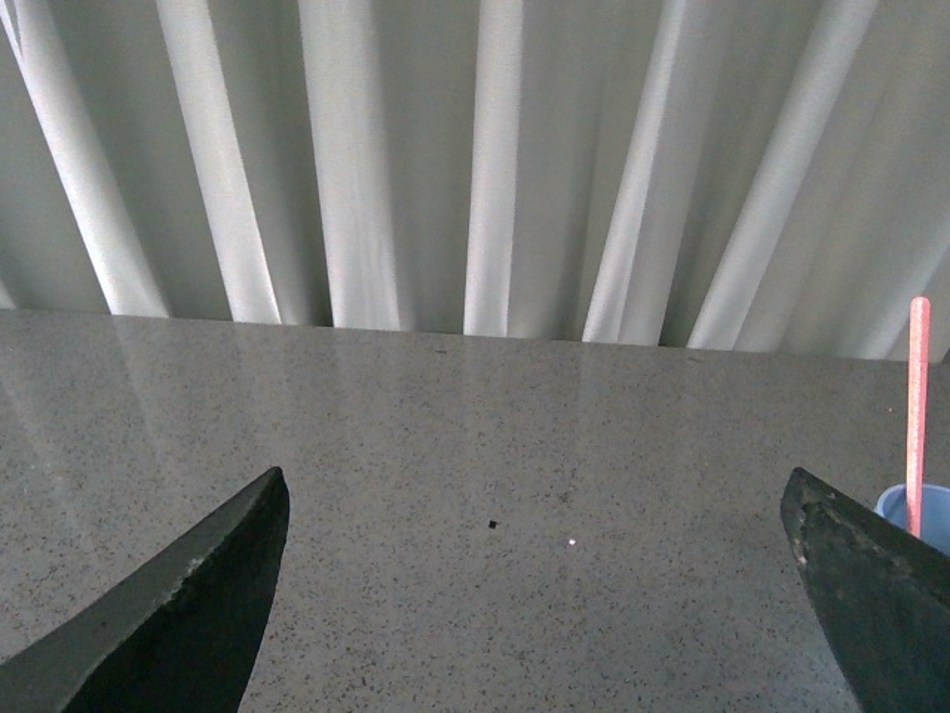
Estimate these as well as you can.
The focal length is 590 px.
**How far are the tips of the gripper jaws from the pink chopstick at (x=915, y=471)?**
about 11.7 inches

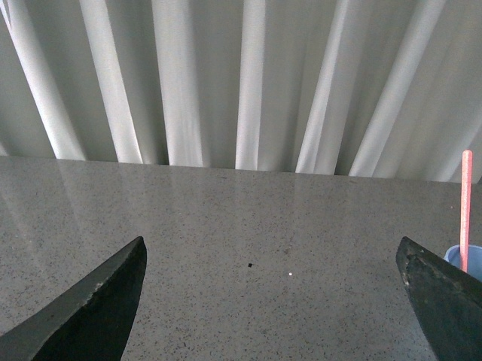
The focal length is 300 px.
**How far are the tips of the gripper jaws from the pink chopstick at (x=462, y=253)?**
about 12.1 inches

